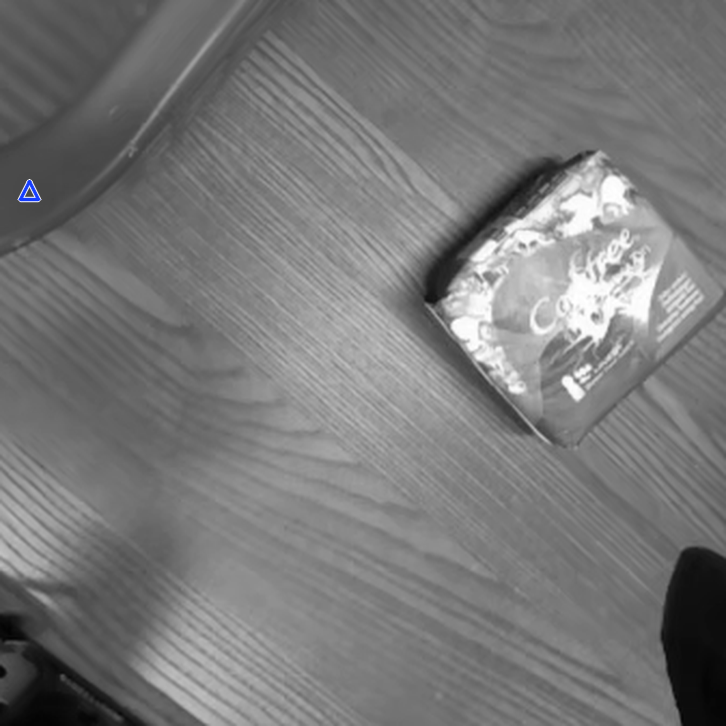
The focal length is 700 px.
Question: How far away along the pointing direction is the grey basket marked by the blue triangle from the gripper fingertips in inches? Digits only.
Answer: 4.3

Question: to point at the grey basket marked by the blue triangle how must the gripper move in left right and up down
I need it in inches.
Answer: left by 2.6 and up by 1.1

